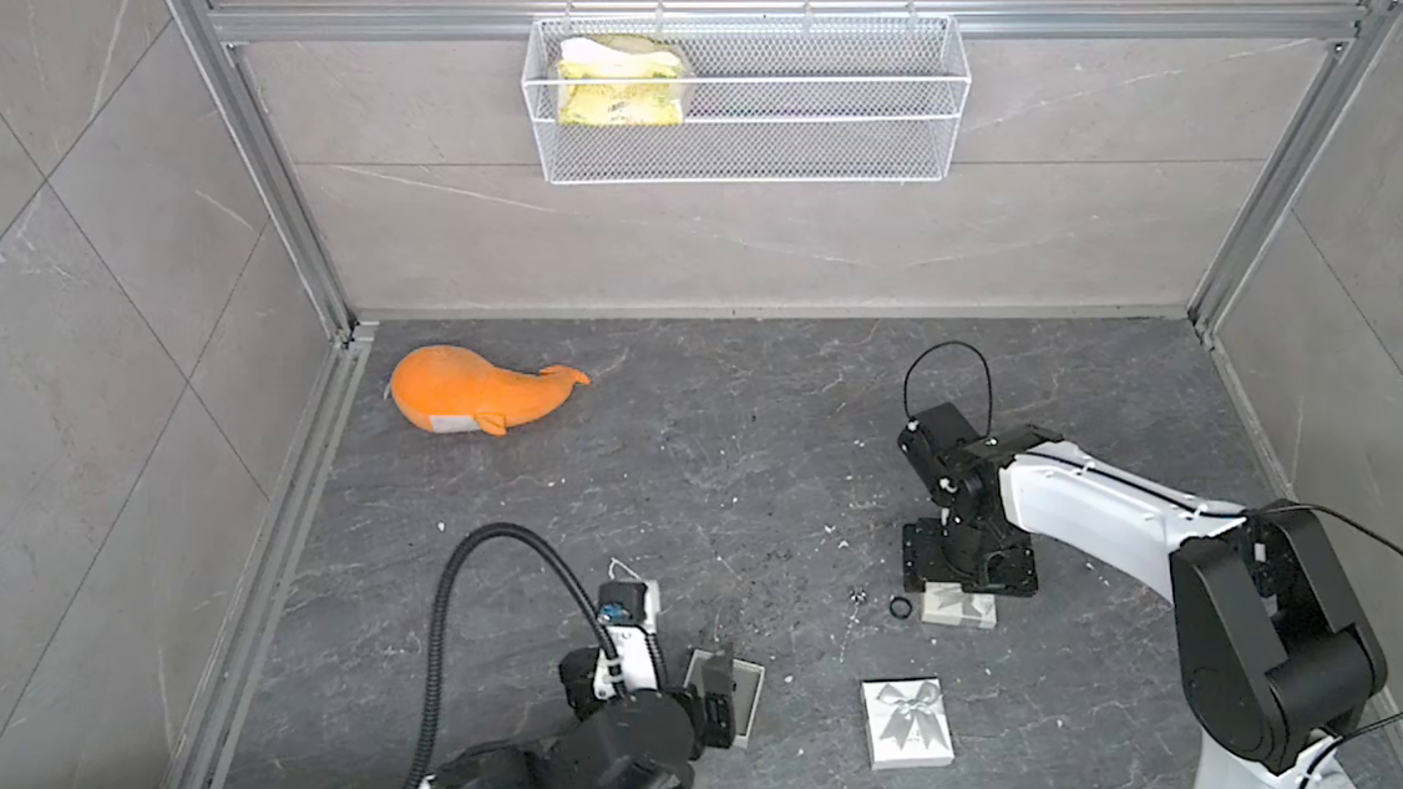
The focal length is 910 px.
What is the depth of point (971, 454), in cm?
71.7
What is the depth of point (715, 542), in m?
1.006
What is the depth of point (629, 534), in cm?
101.8
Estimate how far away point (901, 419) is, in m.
1.118
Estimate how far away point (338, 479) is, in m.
1.066
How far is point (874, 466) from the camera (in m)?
1.076
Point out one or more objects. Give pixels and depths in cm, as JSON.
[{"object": "orange plush whale", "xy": [452, 390], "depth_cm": 105.6}]
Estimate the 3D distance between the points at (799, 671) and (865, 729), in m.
0.090
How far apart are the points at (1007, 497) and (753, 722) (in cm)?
35.0
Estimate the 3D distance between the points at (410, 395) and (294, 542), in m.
0.210
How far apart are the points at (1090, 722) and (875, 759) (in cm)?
22.5
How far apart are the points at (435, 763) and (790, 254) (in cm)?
79.6
